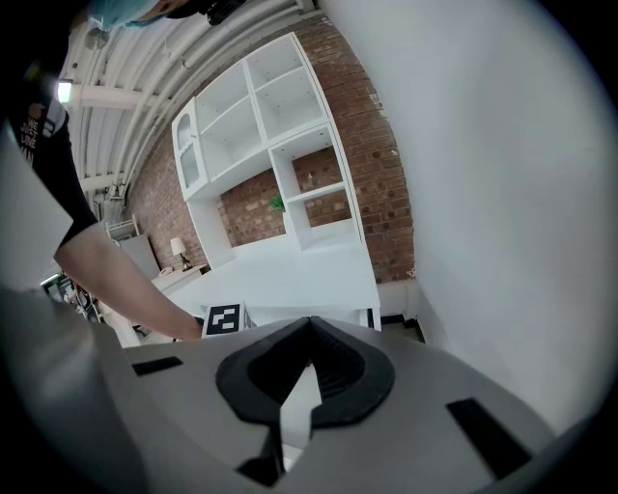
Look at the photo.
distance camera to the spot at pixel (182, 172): 28.7 in.
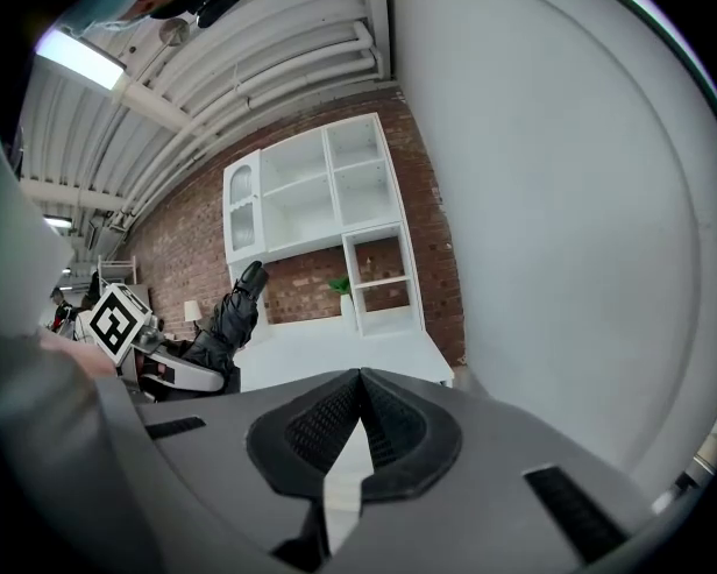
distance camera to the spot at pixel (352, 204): 39.9 in.
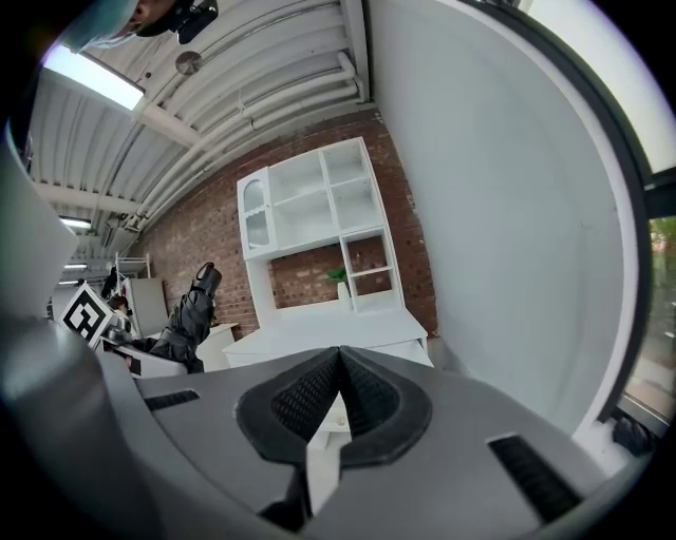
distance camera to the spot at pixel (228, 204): 58.3 in.
